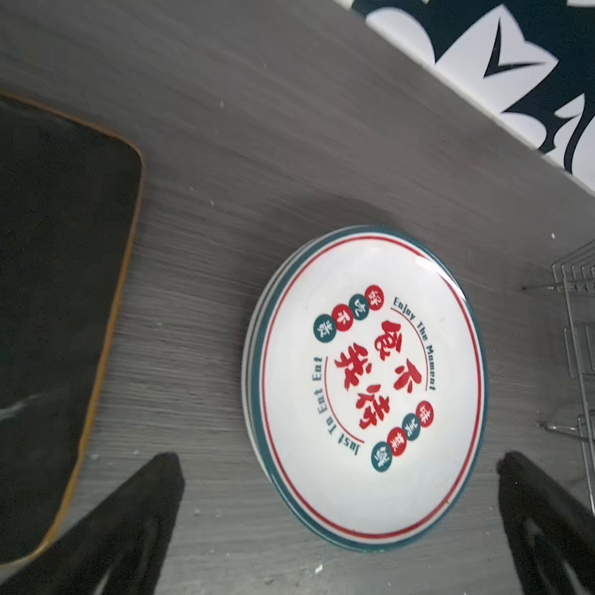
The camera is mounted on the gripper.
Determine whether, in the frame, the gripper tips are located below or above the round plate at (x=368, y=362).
Below.
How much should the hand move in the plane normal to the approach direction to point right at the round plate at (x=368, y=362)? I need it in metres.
Right 0.027 metres, down 0.073 metres.
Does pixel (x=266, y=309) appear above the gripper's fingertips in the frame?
Yes.
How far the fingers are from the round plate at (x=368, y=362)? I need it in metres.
About 0.158 metres.
